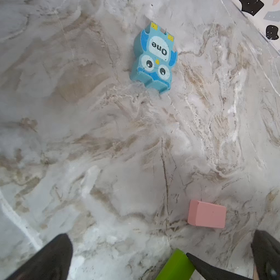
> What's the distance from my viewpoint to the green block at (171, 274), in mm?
It's 211 millimetres away.
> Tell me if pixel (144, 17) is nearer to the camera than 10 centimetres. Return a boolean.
False
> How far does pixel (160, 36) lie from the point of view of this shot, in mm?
Maybe 227 millimetres.
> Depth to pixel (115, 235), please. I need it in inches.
8.0 inches from the camera.
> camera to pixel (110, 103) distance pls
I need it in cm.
Its depth is about 21.1 centimetres.
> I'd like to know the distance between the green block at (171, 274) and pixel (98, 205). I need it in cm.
It's about 11.2 centimetres.
